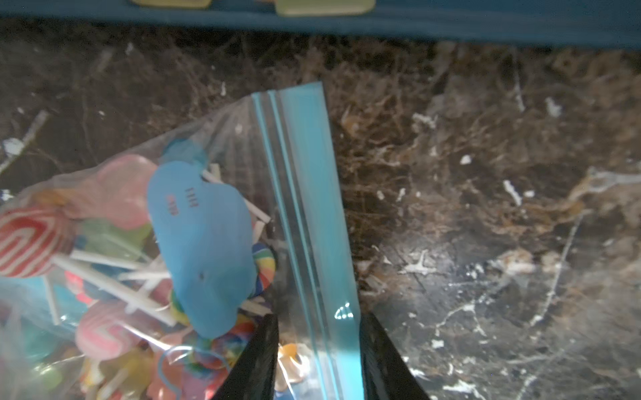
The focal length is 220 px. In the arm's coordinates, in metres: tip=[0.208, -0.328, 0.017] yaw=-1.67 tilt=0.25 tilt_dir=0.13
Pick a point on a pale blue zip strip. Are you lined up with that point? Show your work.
Pale blue zip strip: at (257, 95)
Going straight down, the gripper lands at: (317, 321)
Gap right in the picture ~ -0.021 m
Gap up in the picture ~ 0.087 m
Picture right, in the arm's axes = (cos(yaw), sin(yaw)) = (cos(-1.67), sin(-1.67)) = (-0.099, -0.995)
Picture up, in the arm's axes = (-sin(yaw), cos(yaw)) = (0.995, -0.099)
Move = gap right * picture right + gap up * picture up = -0.021 * (-0.099, -0.995) + 0.087 * (0.995, -0.099) = (0.089, 0.012) m
Target = tip + move = (0.208, -0.328) + (0.089, 0.012) = (0.297, -0.316) m
Distance to move = sqrt(0.089**2 + 0.012**2) = 0.090 m
Lined up (within 0.02 m)? 0.090 >= 0.02, so no
